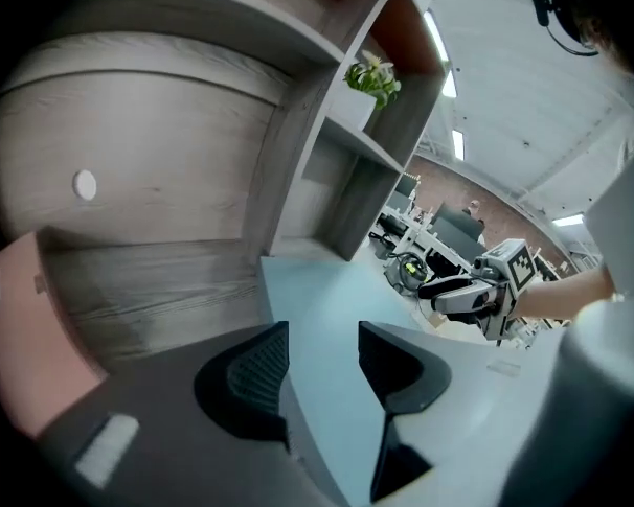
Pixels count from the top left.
- How far back from the lens is the point at 426,240? Roughly is fine.
- Roughly 1.8 meters
- which one is more distant the point at 385,275 or the point at 460,310
- The point at 385,275
- Give the depth of the point at 298,193 relative to the camera. Roughly is fine.
- Roughly 0.4 meters
- Say the depth of the point at 419,243. Roughly is fine.
- Roughly 3.6 meters
- The point at 298,193 to the point at 439,235, how far? Roughly is fine.
- Roughly 2.0 meters
